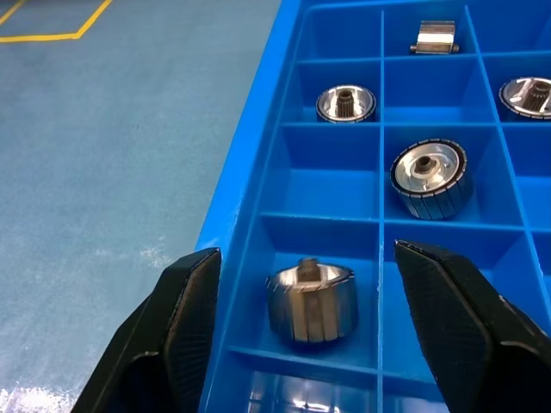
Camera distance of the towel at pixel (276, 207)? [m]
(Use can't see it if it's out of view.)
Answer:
can't see it
Locate a roller with one point. (Use can't see it if it's out of view.)
Answer:
(312, 301)
